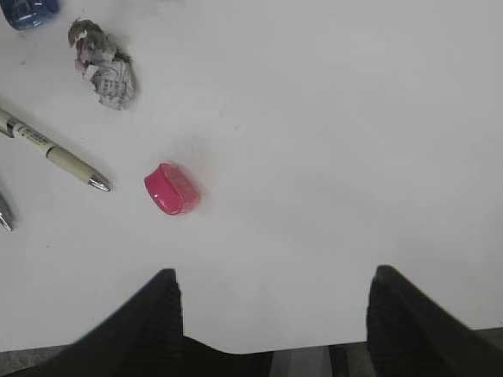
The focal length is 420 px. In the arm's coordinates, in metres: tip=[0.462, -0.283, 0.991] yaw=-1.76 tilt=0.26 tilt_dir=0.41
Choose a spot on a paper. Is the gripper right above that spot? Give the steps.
Paper: pixel (103, 65)
Going straight down, the gripper lands at: (307, 168)
Offset right in the image ≈ -0.150 m
Offset up in the image ≈ 0.074 m
Image right, in the arm's axes = (cos(yaw), sin(yaw)) = (cos(-1.76), sin(-1.76)) = (-0.188, -0.982)
Image up, in the arm's axes = (-sin(yaw), cos(yaw)) = (0.982, -0.188)
Move = offset right × image right + offset up × image up = -0.150 × (-0.188, -0.982) + 0.074 × (0.982, -0.188) = (0.101, 0.133) m
Target = tip + move = (0.462, -0.283) + (0.101, 0.133) = (0.563, -0.150) m
Distance to move = √(0.101² + 0.133²) = 0.167 m
Lined up (within 0.02 m)? 0.167 ≥ 0.02, so no
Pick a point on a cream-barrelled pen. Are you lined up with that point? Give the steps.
Cream-barrelled pen: pixel (10, 125)
Going straight down, the gripper lands at: (307, 168)
Offset right in the image ≈ -0.233 m
Offset up in the image ≈ 0.030 m
Image right, in the arm's axes = (cos(yaw), sin(yaw)) = (cos(-1.76), sin(-1.76)) = (-0.188, -0.982)
Image up, in the arm's axes = (-sin(yaw), cos(yaw)) = (0.982, -0.188)
Move = offset right × image right + offset up × image up = -0.233 × (-0.188, -0.982) + 0.030 × (0.982, -0.188) = (0.073, 0.223) m
Target = tip + move = (0.462, -0.283) + (0.073, 0.223) = (0.535, -0.060) m
Distance to move = √(0.073² + 0.223²) = 0.235 m
Lined up (within 0.02 m)? 0.235 ≥ 0.02, so no
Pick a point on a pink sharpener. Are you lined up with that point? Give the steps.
Pink sharpener: pixel (169, 187)
Going straight down, the gripper lands at: (307, 168)
Offset right in the image ≈ -0.095 m
Offset up in the image ≈ -0.010 m
Image right, in the arm's axes = (cos(yaw), sin(yaw)) = (cos(-1.76), sin(-1.76)) = (-0.188, -0.982)
Image up, in the arm's axes = (-sin(yaw), cos(yaw)) = (0.982, -0.188)
Move = offset right × image right + offset up × image up = -0.095 × (-0.188, -0.982) + (-0.010) × (0.982, -0.188) = (0.008, 0.095) m
Target = tip + move = (0.462, -0.283) + (0.008, 0.095) = (0.470, -0.188) m
Distance to move = √(0.008² + 0.095²) = 0.095 m
Lined up (within 0.02 m)? 0.095 ≥ 0.02, so no
